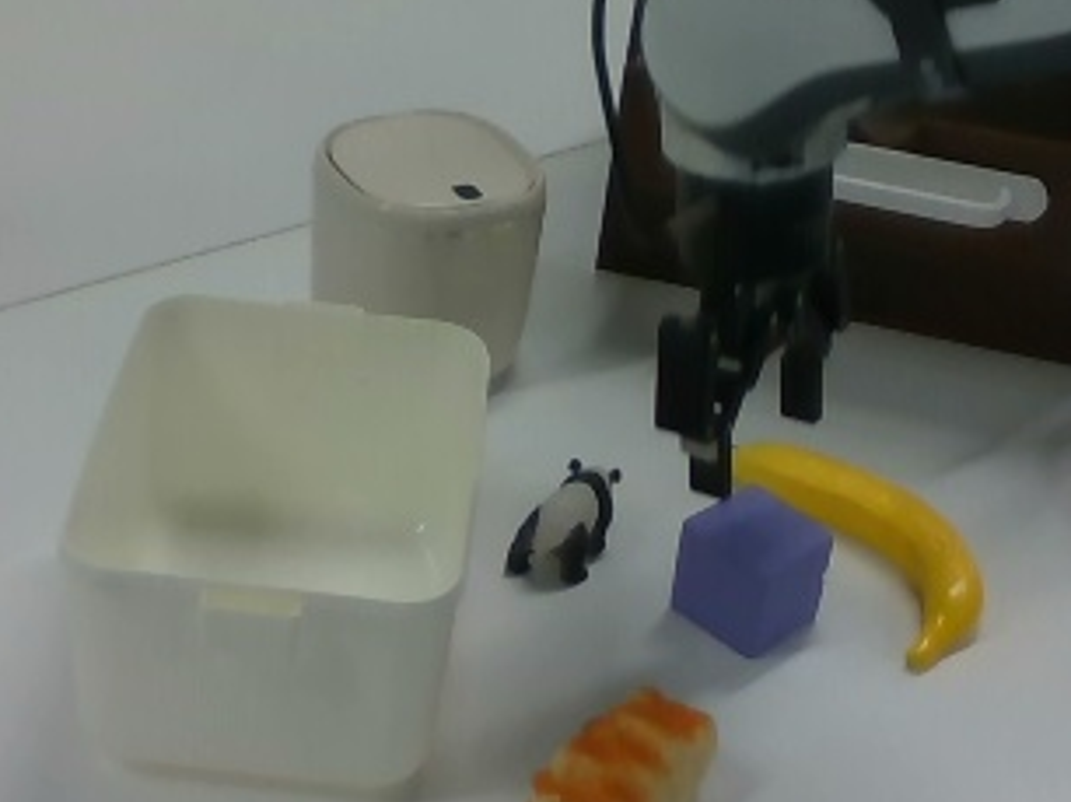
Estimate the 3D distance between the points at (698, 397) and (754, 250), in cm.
7.4
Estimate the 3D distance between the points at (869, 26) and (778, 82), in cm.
4.8
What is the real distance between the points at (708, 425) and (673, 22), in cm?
24.6
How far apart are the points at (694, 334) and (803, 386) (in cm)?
13.6
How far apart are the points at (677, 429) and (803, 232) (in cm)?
11.1
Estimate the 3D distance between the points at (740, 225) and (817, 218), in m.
0.04
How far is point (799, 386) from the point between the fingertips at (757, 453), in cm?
4.7
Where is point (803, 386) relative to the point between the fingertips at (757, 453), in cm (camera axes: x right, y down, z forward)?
2.6, -3.4, 1.9
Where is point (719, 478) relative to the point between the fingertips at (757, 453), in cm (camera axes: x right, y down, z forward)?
-2.5, 1.0, -4.3
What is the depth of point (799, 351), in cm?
110.9
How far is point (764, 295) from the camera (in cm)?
104.0
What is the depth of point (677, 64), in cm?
84.6
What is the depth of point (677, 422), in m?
1.03
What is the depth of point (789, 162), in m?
0.98
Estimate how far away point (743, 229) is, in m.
1.00
